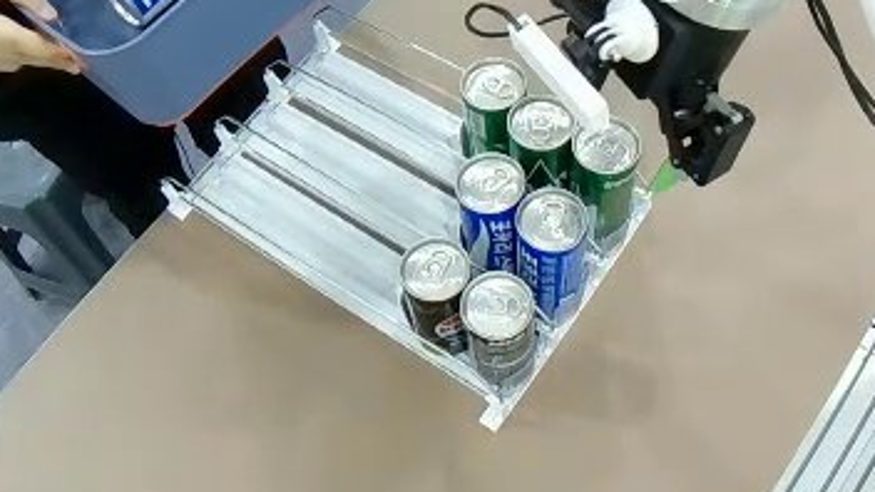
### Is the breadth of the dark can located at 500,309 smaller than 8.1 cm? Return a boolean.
true

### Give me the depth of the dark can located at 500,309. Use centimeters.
62.2 cm

